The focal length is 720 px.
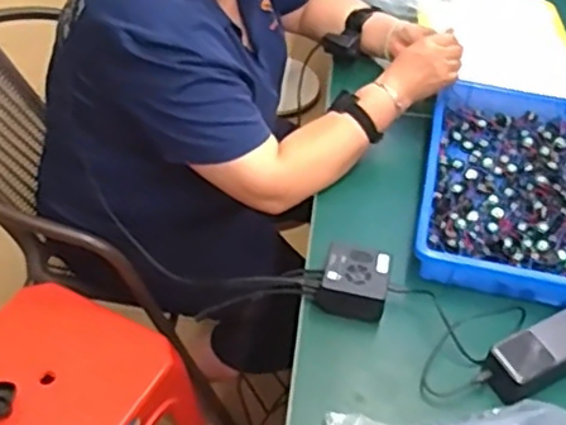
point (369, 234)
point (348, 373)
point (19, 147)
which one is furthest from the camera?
point (19, 147)

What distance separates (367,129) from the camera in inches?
39.17

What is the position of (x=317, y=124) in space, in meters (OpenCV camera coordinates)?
(0.047, -0.120, 0.980)

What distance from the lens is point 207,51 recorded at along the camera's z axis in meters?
0.900

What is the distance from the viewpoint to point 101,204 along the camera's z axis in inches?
41.61

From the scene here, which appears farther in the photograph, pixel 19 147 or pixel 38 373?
pixel 19 147

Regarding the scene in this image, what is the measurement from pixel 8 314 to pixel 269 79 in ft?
1.783

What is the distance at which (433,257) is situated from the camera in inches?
33.68

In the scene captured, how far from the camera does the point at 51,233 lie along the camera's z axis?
117.8cm

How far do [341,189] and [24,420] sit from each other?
556 mm

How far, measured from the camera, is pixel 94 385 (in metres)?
1.062

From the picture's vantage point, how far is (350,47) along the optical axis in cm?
116.8

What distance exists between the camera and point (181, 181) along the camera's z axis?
103.7 centimetres

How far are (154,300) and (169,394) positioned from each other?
0.163m

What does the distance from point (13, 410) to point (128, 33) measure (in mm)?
545

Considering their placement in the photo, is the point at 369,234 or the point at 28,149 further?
the point at 28,149

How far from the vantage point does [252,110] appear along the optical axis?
941 mm

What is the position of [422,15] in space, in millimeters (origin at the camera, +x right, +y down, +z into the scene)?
(242, -340, 1238)

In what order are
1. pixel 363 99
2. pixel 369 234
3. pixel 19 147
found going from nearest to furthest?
pixel 363 99
pixel 369 234
pixel 19 147

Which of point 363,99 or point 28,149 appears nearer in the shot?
point 363,99

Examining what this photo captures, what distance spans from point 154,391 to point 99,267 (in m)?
0.254

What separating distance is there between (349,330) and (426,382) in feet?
0.354

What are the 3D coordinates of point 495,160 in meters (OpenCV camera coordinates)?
(0.304, -0.075, 1.016)
